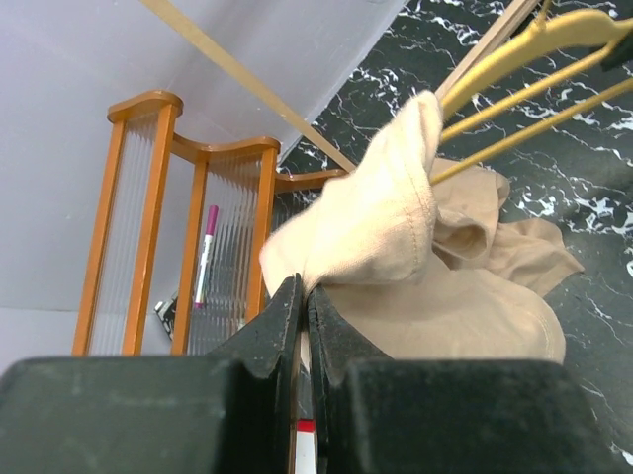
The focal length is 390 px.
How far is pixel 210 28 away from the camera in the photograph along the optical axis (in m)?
0.51

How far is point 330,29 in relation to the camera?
2.006 ft

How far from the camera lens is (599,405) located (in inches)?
16.09

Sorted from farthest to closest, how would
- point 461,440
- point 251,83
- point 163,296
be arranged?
1. point 163,296
2. point 251,83
3. point 461,440

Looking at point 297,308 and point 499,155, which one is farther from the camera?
point 499,155

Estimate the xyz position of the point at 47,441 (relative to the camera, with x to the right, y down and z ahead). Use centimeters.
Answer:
(-2.0, 1.6, 3.0)

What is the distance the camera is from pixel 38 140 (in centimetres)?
47.6

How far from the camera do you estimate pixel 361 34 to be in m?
0.65

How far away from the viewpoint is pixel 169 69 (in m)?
0.52

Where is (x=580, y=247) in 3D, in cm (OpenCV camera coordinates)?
(31.6, 0.9, 44.7)

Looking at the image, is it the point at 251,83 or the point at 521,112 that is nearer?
the point at 251,83

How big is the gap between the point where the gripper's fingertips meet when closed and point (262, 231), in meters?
0.34

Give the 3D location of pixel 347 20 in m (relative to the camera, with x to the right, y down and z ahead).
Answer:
(0.062, -0.353, 0.618)

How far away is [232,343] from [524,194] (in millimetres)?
504

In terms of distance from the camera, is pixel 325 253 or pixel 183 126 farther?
pixel 183 126

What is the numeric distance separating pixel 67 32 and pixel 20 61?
2.37 inches

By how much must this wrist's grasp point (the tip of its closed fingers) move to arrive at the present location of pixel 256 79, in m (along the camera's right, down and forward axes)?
(-0.044, -0.158, 0.185)

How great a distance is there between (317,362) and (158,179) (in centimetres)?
37.1

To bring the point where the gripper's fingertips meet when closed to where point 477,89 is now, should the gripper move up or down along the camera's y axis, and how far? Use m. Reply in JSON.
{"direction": "up", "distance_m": 0.111}

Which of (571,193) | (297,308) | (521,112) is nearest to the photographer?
(297,308)

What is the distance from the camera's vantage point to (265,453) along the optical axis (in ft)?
0.19

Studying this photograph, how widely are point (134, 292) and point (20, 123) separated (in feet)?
0.87

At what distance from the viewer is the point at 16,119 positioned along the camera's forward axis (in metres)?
0.45

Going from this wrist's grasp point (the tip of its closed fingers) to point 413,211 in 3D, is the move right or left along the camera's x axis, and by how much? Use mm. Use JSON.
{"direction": "right", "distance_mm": 37}

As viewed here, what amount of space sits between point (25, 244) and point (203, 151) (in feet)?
0.95

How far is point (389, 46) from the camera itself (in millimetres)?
641

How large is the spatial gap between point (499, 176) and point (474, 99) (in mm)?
133
